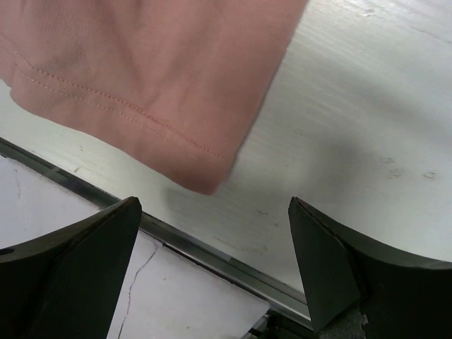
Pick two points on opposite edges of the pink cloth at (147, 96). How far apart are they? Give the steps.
True size ≈ 12.4 cm
Edge pixels: (11, 96), (263, 96)
Size in the image = 263 − 11 = 252 px
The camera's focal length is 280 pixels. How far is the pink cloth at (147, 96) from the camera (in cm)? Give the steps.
Depth = focal length × true size ÷ size in the image = 280 × 12.4 ÷ 252 = 13.8 cm
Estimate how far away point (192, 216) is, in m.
0.179
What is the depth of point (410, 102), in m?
0.116
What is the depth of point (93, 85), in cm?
14.4
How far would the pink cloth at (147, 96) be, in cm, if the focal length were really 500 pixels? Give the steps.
Depth = focal length × true size ÷ size in the image = 500 × 12.4 ÷ 252 = 24.6 cm
